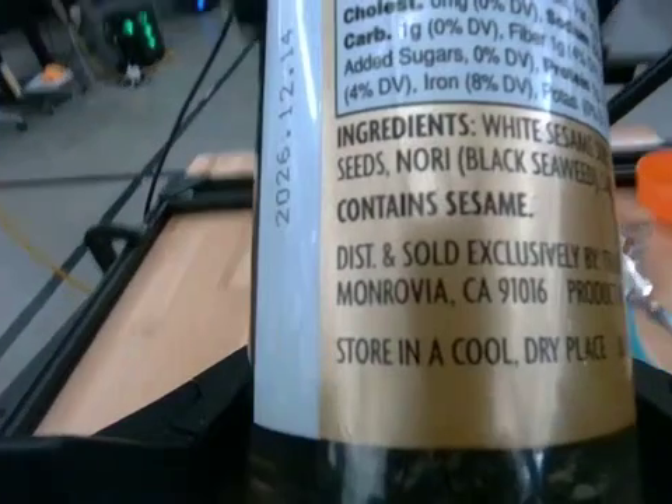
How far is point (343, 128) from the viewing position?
2.57 inches

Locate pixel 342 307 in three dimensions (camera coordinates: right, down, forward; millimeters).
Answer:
(1, 7, 61)

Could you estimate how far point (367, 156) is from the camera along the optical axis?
0.208 ft

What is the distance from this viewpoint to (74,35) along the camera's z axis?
403.6 cm

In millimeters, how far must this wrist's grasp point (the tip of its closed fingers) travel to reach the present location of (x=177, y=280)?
473

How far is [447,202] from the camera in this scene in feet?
0.196

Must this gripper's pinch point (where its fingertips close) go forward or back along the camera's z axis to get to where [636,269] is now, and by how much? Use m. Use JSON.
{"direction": "forward", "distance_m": 0.316}

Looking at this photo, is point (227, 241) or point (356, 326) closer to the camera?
point (356, 326)

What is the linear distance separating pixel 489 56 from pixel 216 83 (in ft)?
12.721

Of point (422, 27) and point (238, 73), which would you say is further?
point (238, 73)

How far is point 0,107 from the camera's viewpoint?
12.079 feet

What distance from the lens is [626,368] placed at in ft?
0.206

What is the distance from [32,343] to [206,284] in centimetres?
160.2

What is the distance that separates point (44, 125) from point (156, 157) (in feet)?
4.348

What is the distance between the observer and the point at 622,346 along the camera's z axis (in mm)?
64

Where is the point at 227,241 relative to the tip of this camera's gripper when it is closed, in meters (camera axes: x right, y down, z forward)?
(-0.154, -0.033, 0.476)

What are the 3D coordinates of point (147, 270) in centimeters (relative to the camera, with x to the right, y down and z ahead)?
(-22.4, 2.3, 55.8)

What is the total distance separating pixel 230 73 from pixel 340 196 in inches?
162.64

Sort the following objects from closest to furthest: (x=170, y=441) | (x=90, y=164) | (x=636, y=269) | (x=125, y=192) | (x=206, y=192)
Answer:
1. (x=170, y=441)
2. (x=636, y=269)
3. (x=206, y=192)
4. (x=125, y=192)
5. (x=90, y=164)

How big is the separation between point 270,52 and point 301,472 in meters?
0.065

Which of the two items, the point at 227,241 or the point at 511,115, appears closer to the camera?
the point at 511,115

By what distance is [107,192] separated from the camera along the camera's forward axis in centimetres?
261.6

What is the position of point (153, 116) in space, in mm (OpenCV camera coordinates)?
(-1340, -995, 3446)

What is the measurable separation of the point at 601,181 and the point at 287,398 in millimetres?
57

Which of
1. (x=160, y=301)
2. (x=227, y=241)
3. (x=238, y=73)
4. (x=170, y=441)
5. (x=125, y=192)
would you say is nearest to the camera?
(x=170, y=441)

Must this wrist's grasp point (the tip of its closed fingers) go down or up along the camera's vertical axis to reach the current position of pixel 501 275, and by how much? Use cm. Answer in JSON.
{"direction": "up", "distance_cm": 1.7}

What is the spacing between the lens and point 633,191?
55.1cm
